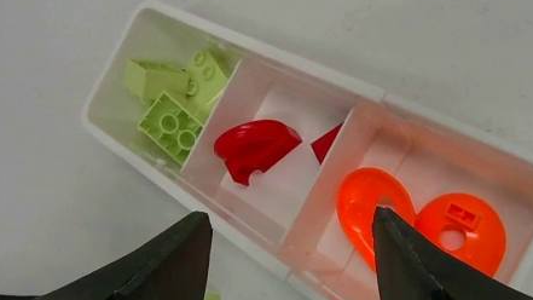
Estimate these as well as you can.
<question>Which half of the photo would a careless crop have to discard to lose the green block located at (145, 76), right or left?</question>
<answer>Left</answer>
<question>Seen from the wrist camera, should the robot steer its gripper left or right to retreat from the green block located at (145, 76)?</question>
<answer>Right</answer>
